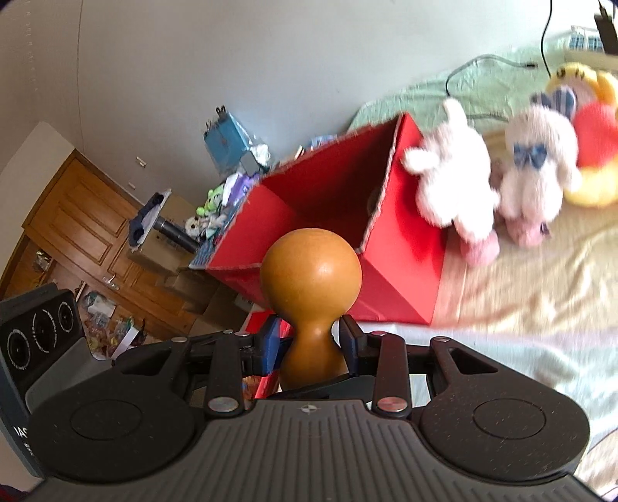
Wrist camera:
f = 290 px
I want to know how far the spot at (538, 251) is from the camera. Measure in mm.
215 mm
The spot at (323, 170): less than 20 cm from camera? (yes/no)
no
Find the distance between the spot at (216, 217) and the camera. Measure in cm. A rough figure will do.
106 cm
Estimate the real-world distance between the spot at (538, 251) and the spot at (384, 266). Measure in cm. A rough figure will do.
17 cm
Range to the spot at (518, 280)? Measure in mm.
218 mm
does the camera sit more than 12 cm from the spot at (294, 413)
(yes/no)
no
